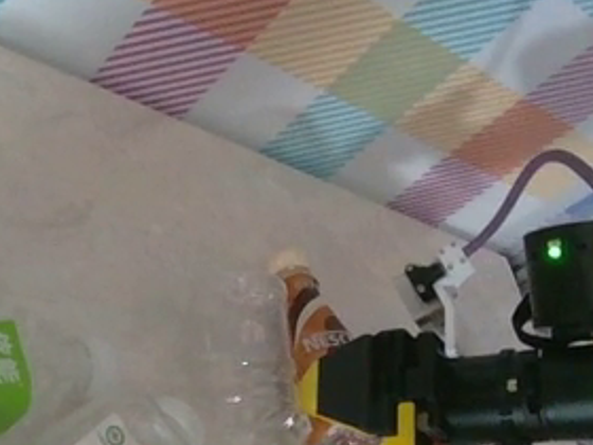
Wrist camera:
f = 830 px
| closest to lens, the spot at x=255, y=189 or the spot at x=492, y=348 | the spot at x=255, y=189 |
| the spot at x=246, y=126 depth beyond the spot at x=102, y=170 | 14.2 centimetres |
| the spot at x=92, y=310 depth from viewpoint | 50.9 centimetres |
| the spot at x=204, y=223 ↔ the spot at x=492, y=348 distance | 36.6 centimetres |
| distant one of the spot at x=528, y=276, the spot at x=204, y=223 | the spot at x=204, y=223 |
